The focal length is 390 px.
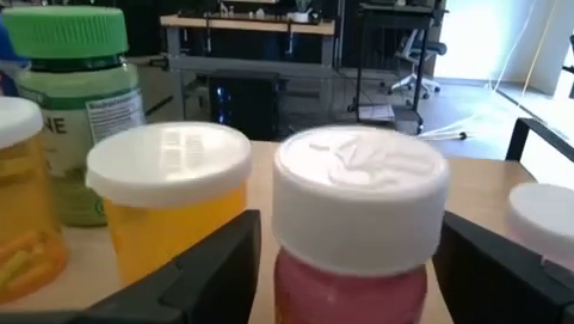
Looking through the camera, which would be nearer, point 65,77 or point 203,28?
point 65,77

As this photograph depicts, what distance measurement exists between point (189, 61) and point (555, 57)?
3.706 meters

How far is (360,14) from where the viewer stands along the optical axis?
285.6 cm

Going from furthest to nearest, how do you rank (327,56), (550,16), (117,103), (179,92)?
(550,16), (179,92), (327,56), (117,103)

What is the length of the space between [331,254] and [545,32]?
4.873 meters

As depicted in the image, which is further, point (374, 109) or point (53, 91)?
point (374, 109)

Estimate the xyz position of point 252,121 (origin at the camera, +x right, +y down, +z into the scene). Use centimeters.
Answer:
(-23.8, -28.7, 277.3)

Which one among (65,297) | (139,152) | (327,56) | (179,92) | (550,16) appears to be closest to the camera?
(139,152)

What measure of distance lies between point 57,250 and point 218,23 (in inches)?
109.60

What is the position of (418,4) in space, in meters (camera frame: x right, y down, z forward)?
(0.983, -1.177, 2.810)

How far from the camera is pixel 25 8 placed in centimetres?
16.9

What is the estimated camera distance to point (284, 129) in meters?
2.974

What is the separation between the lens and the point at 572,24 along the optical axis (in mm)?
3711

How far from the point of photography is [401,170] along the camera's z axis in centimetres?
7.7

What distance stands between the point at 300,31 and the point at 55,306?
269.1 cm

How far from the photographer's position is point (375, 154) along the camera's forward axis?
0.083 metres

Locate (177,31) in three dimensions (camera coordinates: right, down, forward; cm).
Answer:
(-80.7, -96.5, 293.1)

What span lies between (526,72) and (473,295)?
4.873 meters

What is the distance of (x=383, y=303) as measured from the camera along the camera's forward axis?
0.077m

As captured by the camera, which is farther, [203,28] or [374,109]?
[374,109]

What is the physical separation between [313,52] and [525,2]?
103.38 inches

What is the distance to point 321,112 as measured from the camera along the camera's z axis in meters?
3.150

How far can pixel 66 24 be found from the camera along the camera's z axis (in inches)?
6.21
